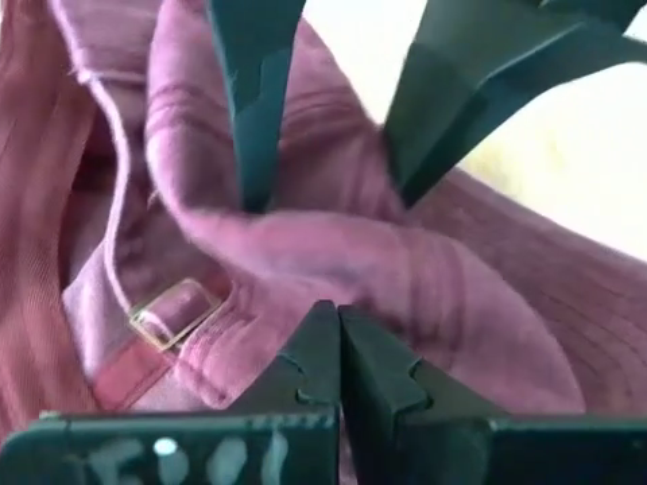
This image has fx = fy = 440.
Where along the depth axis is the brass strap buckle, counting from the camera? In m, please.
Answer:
0.123
